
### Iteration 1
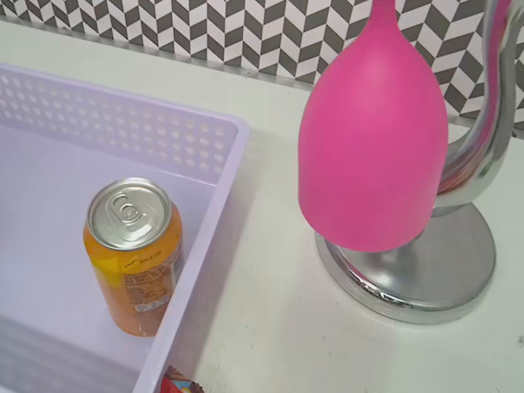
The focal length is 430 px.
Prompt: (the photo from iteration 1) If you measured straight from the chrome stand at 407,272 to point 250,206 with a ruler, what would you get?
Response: about 13.8 cm

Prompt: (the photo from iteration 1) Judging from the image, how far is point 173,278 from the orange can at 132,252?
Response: about 4.9 cm


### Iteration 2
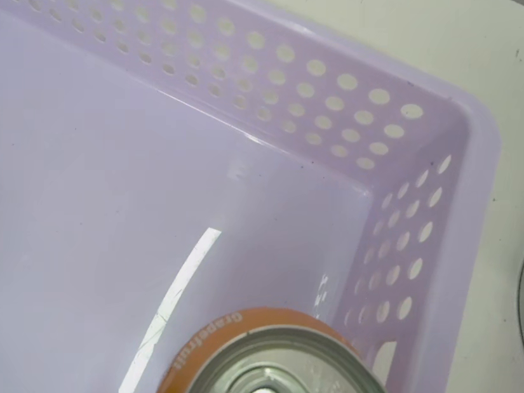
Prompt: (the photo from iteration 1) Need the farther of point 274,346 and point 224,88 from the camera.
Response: point 224,88

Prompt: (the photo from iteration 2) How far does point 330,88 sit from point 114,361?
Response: about 15.5 cm

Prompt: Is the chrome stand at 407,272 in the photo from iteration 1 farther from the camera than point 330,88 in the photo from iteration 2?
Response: yes

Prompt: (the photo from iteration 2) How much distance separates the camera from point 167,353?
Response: about 20.3 cm

